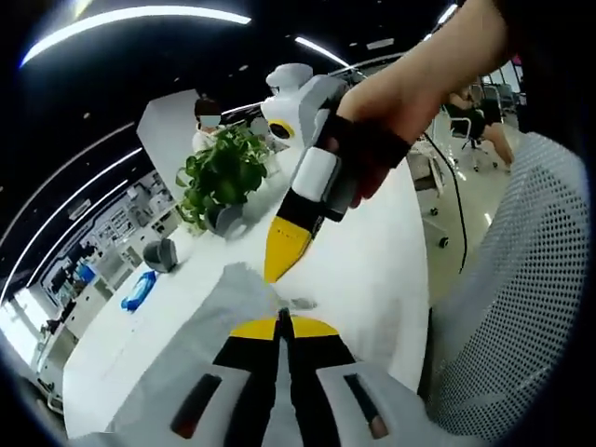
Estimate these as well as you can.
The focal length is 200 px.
Q: Guess how far the white table at pixel 372,264 is from the lens. Use centimetres.
A: 26.1
Q: Tell me the distance from the camera to the potted plant at pixel 223,177. Use centimetres.
A: 55.9
Q: How far off is the blue packet at pixel 140,290 from whoever took this picture (centimetres)?
A: 49.3
Q: Estimate the camera's range to the surface at 390,307. Use centimetres.
A: 19.5
Q: Depth of the grey towel at pixel 177,358 from the viewer (centimetres)?
A: 23.8
